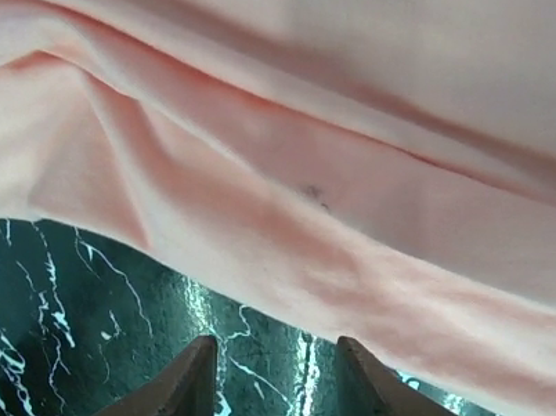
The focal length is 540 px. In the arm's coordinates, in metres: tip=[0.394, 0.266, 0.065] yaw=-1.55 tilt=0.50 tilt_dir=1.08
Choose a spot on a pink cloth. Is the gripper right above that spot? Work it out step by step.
Pink cloth: at (436, 151)
Going straight down, the gripper lands at: (336, 258)
Gap right in the image ≈ 0.027 m
Gap up in the image ≈ 0.042 m
Image right, in the arm's axes = (cos(yaw), sin(yaw)) = (cos(-1.55), sin(-1.55)) = (0.021, -1.000)
Image up, in the arm's axes = (-sin(yaw), cos(yaw)) = (1.000, 0.021)
Move = gap right · image right + gap up · image up = 0.027 · (0.021, -1.000) + 0.042 · (1.000, 0.021) = (0.043, -0.026) m
New position = tip + move = (0.394, 0.266) + (0.043, -0.026) = (0.437, 0.240) m
Length of the move = √(0.043² + (-0.026)²) = 0.050 m
Lined up (within 0.02 m)? 0.050 ≥ 0.02, so no
